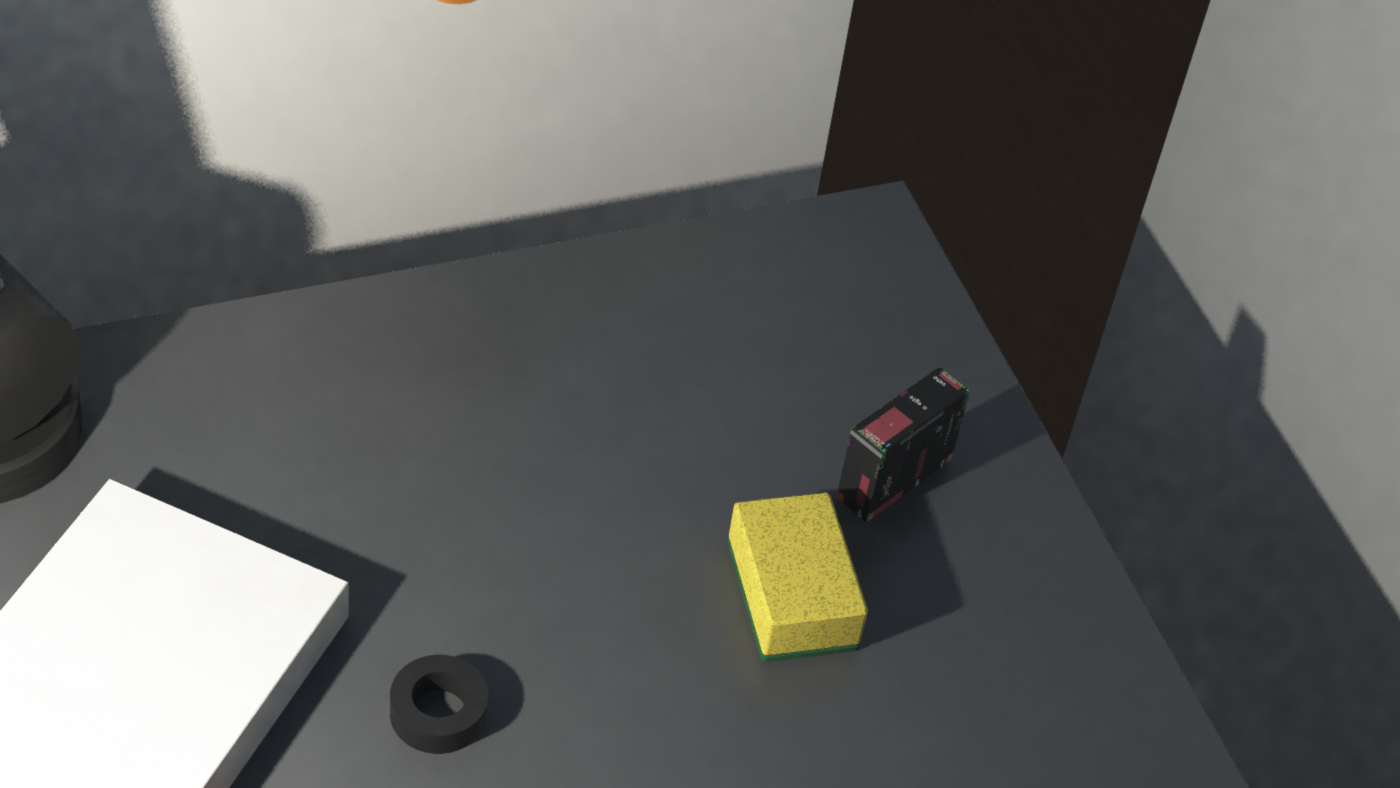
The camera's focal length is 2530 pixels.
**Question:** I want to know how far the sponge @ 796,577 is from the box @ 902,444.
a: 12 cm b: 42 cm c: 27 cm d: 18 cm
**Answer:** a

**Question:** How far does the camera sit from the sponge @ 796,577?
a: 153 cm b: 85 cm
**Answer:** a

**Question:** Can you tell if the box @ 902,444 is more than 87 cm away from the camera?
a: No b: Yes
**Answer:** b

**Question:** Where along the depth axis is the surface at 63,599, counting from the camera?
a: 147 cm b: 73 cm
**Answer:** a

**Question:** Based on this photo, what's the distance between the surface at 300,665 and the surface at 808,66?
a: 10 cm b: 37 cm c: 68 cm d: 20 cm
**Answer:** c

